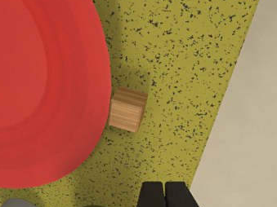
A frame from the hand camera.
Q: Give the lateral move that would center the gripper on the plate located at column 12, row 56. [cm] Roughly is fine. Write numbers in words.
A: ten centimetres left
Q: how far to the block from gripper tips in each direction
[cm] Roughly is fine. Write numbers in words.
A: two centimetres left, one centimetre up, seven centimetres forward
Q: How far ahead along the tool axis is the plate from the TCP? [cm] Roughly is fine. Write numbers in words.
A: ten centimetres
